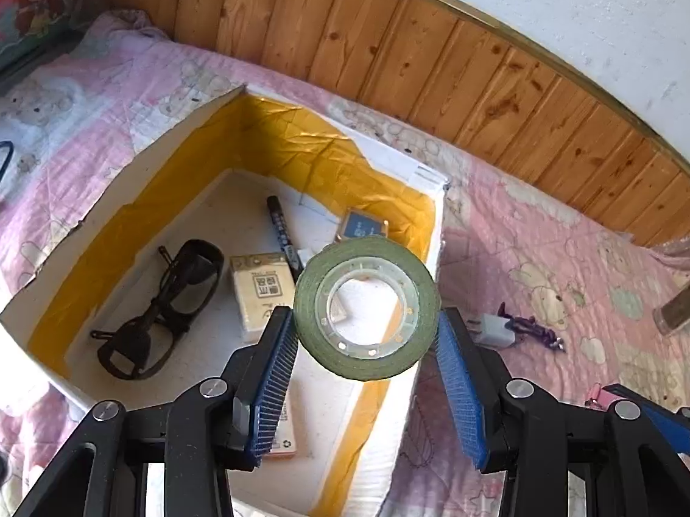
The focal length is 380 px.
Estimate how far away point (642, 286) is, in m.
0.596
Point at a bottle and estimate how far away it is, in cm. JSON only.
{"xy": [678, 316], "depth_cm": 50.6}
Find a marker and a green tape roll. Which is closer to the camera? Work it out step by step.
Marker: at (276, 209), depth ≈ 38.8 cm
Green tape roll: at (370, 256), depth ≈ 12.3 cm
Depths: 12.3 < 38.8
Closer to the camera: green tape roll
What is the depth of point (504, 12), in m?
0.471
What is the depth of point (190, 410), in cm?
6.8
